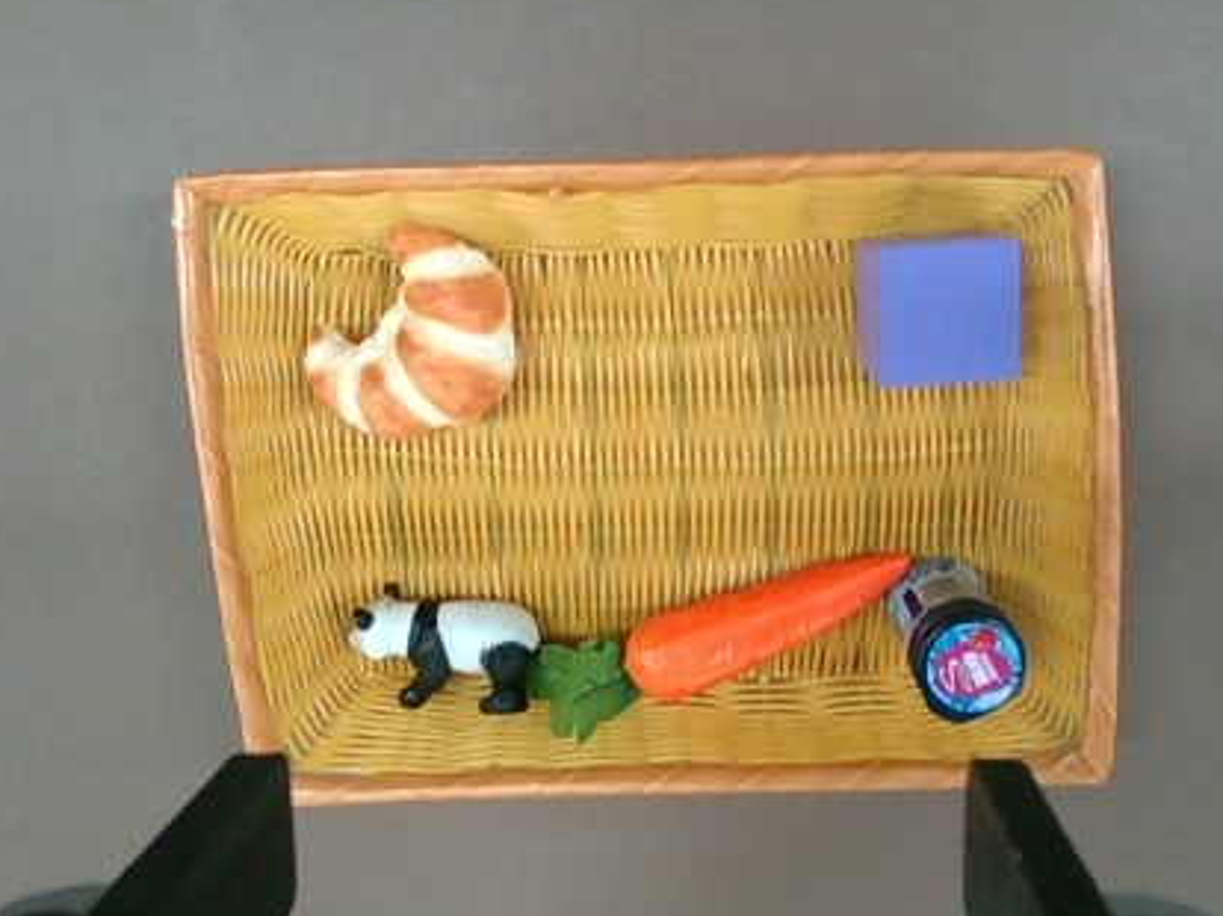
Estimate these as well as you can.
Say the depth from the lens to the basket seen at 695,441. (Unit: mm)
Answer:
That's 555 mm.
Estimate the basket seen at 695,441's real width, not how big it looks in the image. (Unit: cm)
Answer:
It's about 27.8 cm across.
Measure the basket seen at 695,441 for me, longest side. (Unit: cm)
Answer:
Best guess, 39.4 cm.
